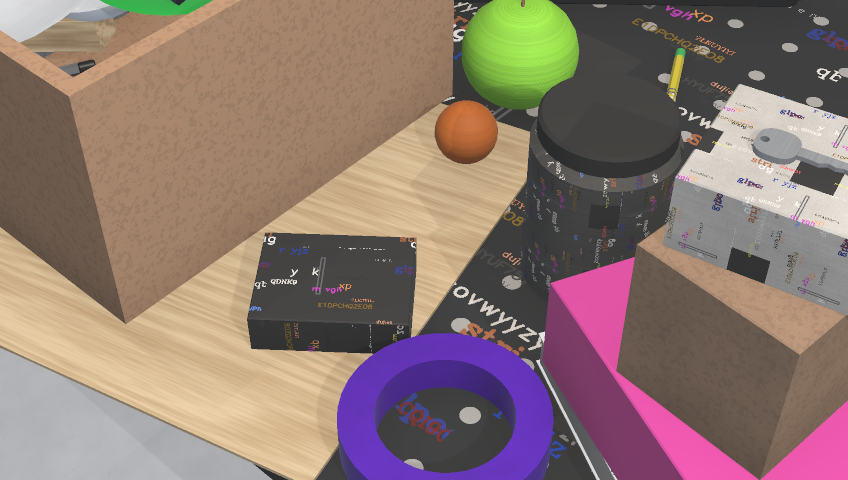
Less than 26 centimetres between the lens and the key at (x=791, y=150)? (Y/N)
N

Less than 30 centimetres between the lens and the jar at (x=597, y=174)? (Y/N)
N

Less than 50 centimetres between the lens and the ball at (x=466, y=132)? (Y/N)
N

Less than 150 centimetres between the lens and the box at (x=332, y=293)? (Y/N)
Y

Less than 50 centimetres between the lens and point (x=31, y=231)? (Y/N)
N

